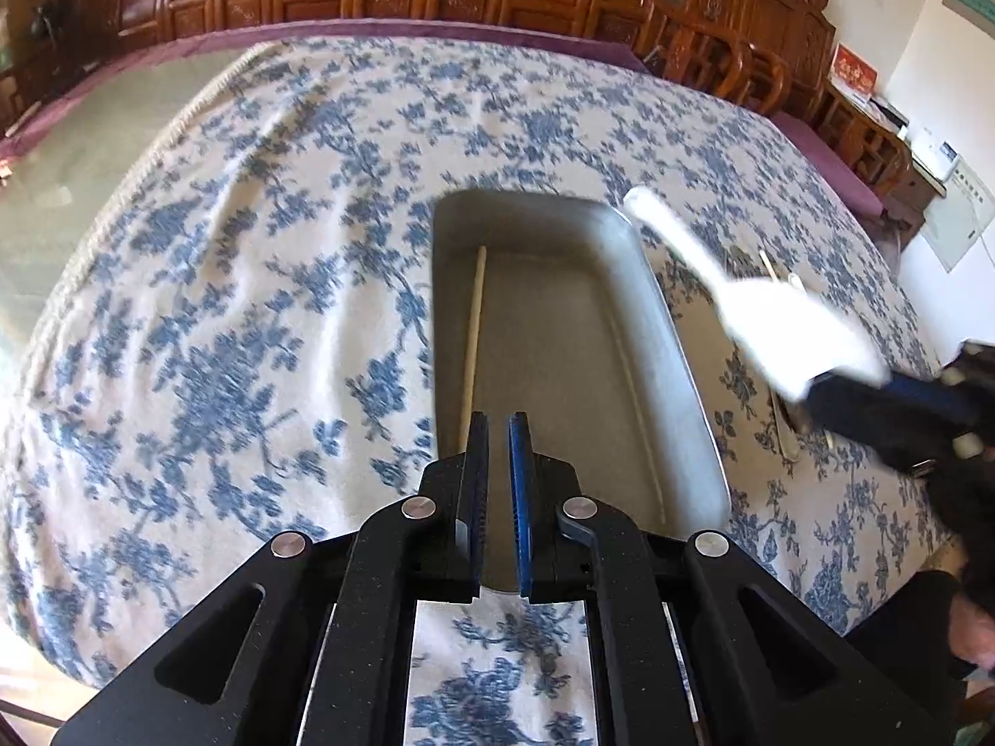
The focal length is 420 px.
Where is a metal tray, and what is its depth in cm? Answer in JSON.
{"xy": [579, 347], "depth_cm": 25.0}
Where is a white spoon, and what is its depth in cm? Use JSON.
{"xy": [794, 338], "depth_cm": 9.1}
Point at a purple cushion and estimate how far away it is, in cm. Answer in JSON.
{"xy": [835, 174], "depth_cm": 87.3}
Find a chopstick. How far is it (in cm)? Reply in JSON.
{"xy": [480, 257], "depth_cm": 27.2}
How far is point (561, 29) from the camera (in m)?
1.061
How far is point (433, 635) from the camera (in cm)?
14.5
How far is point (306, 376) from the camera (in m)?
0.209
